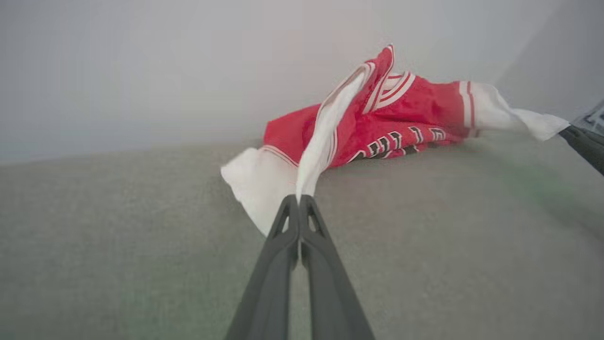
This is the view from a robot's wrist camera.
depth from camera for the red garment at (391, 127)
Give it in centimetres. Roughly is fine. -> 30 cm.
What's the distance to pixel (246, 239) from the camera position in centimetres? Roughly is fine. -> 19 cm.
which is nearer, pixel (205, 287) or pixel (448, 297) -> Pixel (205, 287).
Distance of pixel (73, 176) from camera < 10 cm? Return a boolean. -> False
